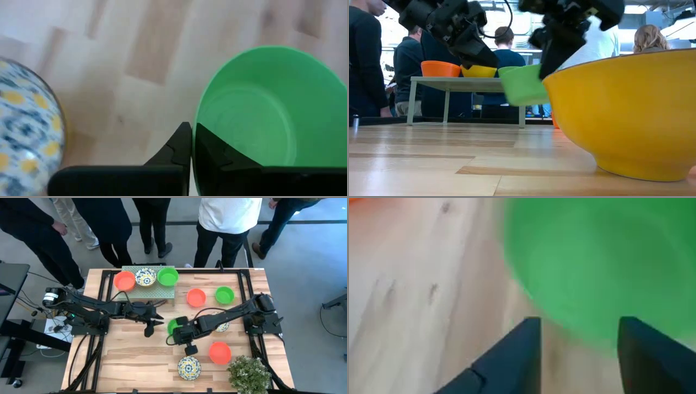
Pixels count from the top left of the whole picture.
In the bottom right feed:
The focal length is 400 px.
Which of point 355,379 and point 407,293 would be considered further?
point 407,293

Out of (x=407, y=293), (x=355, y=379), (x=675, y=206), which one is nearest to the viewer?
(x=675, y=206)

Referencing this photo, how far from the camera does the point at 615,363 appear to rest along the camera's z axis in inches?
10.00

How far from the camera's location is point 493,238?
299 millimetres

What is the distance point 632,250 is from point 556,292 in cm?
4.9

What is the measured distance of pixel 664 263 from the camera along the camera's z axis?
0.685 ft

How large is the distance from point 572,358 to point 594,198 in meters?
0.101

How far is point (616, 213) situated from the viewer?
216 mm

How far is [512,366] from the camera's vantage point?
0.077 meters

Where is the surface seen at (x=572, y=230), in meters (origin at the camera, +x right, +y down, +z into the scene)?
(0.027, -0.036, 0.215)

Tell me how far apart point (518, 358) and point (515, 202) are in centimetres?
13.3

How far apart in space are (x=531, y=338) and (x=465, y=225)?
22.4 centimetres

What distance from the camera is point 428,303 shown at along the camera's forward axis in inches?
10.42

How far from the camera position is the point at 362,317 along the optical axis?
0.256m

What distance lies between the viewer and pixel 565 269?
21.0 cm

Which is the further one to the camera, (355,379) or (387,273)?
(387,273)

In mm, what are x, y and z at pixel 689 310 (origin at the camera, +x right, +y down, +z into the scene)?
(83, 7, 195)

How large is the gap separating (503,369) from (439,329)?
0.612 feet

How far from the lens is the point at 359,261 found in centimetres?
27.6

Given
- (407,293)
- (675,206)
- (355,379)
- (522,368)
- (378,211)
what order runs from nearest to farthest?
(522,368)
(675,206)
(355,379)
(407,293)
(378,211)

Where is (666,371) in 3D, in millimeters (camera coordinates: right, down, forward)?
(27, 14, 74)

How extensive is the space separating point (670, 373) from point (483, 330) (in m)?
0.193

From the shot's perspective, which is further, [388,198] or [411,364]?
[388,198]
